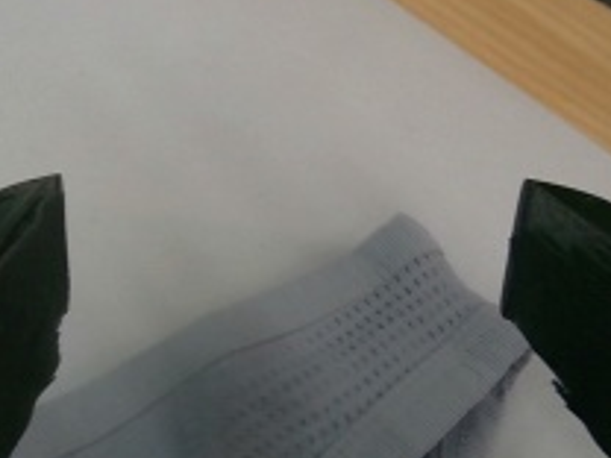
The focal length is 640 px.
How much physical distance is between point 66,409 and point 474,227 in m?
0.132

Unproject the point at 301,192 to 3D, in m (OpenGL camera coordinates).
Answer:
(-0.002, 0.012, -0.207)

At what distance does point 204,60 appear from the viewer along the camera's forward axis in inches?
9.06

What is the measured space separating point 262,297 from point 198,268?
25 mm

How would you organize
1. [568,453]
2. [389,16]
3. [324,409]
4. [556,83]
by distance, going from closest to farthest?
[324,409] < [568,453] < [389,16] < [556,83]

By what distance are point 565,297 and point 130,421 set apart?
109mm

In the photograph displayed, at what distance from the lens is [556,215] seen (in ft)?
0.306

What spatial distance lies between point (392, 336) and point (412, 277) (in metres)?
0.019

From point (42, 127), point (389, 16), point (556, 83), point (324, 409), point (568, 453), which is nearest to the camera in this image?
point (324, 409)

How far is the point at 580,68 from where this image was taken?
282 mm

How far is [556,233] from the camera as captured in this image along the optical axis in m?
0.093

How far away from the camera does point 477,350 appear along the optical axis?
6.41 inches

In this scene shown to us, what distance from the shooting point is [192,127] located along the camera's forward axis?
8.42 inches

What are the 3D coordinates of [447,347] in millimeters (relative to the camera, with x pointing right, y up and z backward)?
(34, -29, -163)

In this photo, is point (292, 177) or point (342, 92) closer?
point (292, 177)

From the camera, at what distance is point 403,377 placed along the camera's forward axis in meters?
0.158

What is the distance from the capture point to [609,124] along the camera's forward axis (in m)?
0.267

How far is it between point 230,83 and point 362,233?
7.3cm

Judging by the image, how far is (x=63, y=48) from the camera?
224 mm

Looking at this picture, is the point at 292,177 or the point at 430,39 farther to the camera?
the point at 430,39

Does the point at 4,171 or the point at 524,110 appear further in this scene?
the point at 524,110

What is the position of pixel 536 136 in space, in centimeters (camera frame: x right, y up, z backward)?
(7.9, 3.3, -23.2)

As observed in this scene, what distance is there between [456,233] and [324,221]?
0.041m
